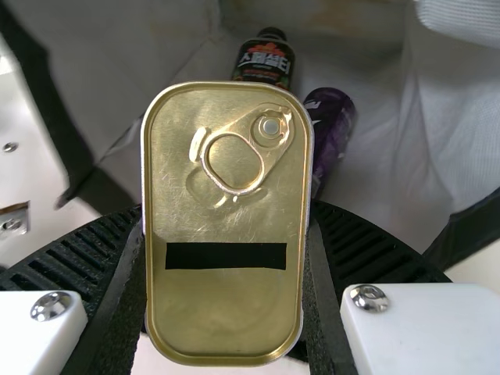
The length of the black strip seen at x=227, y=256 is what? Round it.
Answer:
4 cm
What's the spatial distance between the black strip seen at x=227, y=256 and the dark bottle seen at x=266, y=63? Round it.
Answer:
26 cm
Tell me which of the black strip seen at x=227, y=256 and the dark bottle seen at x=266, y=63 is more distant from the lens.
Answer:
the dark bottle
